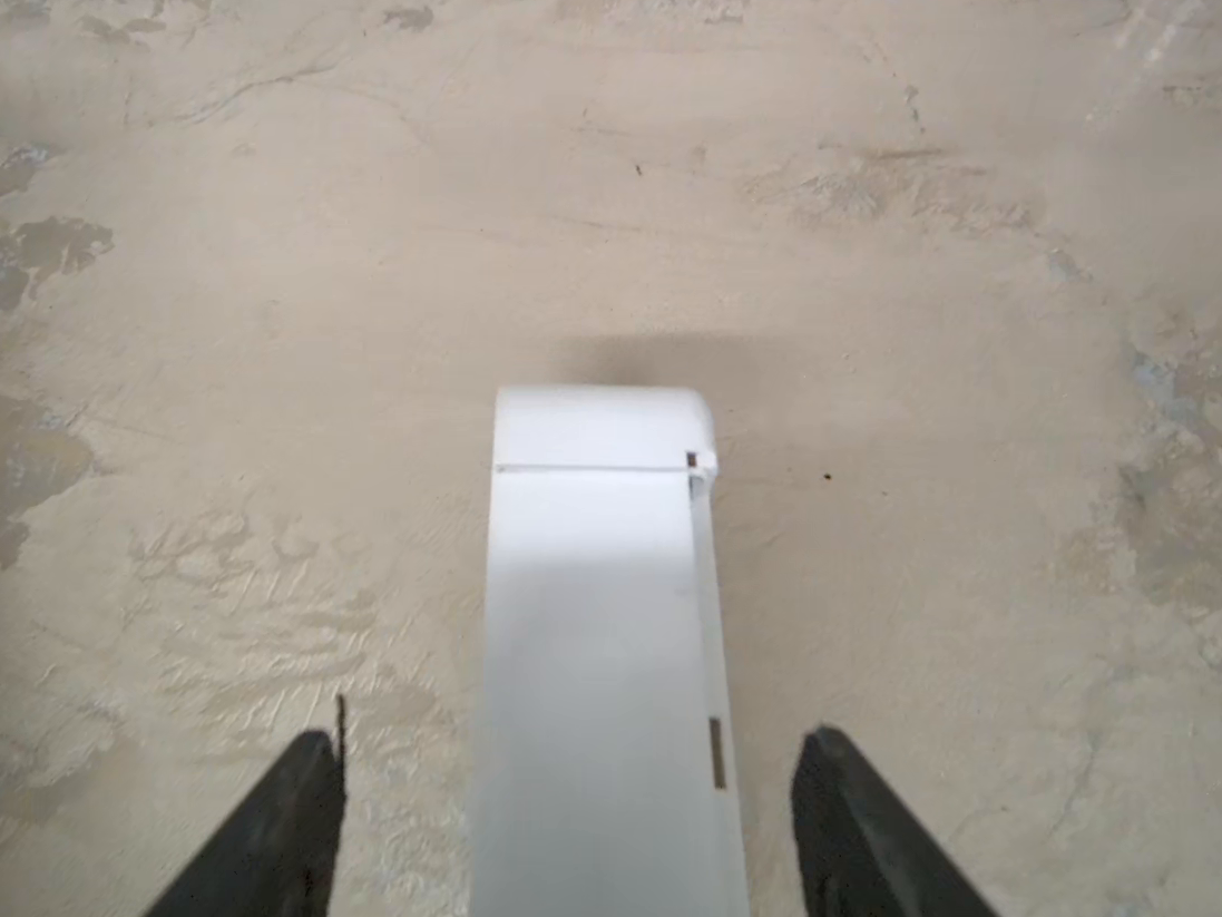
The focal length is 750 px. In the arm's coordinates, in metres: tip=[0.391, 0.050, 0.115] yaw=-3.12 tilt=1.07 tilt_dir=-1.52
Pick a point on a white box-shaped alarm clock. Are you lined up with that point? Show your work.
White box-shaped alarm clock: pixel (599, 621)
Going straight down, the gripper lands at: (581, 812)
Error right in the picture ≈ 0.003 m
Error up in the picture ≈ 0.028 m
Picture right, in the arm's axes = (cos(yaw), sin(yaw)) = (cos(-3.12), sin(-3.12)) = (-1.000, -0.022)
Picture up, in the arm's axes = (-sin(yaw), cos(yaw)) = (0.022, -1.000)
Move = error right · picture right + error up · picture up = 0.003 · (-1.000, -0.022) + 0.028 · (0.022, -1.000) = (-0.002, -0.028) m
Target = tip + move = (0.391, 0.050) + (-0.002, -0.028) = (0.389, 0.022) m
Distance to move = √((-0.002)² + (-0.028)²) = 0.028 m
Lined up (within 0.02 m)? 0.028 ≥ 0.02, so no
